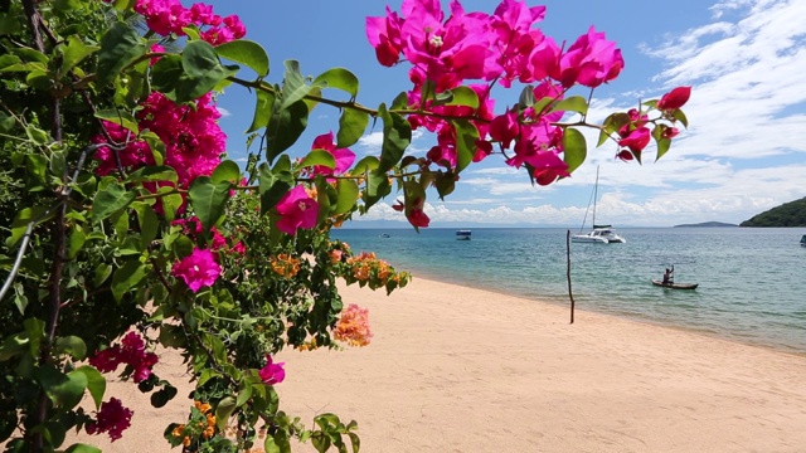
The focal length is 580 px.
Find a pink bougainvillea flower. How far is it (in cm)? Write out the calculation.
Location: (590, 62)
Edge pixels: (552, 76), (620, 49)
Apparent span = √((620 − 552)² + (76 − 49)²) = 73 px
Real span ≈ 5.9 cm
Distance from the camera = focal length × real span / apparent span = 580 × 5.9 / 73 = 46.9 cm
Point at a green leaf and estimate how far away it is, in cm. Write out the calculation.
Location: (393, 137)
Edge pixels: (391, 169), (394, 113)
Apparent span = √((394 − 391)² + (169 − 113)²) = 56 px
Real span ≈ 4.2 cm
Distance from the camera = focal length × real span / apparent span = 580 × 4.2 / 56 = 43.5 cm
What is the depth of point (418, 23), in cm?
45.0
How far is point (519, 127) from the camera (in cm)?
46.6
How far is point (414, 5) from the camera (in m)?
0.457
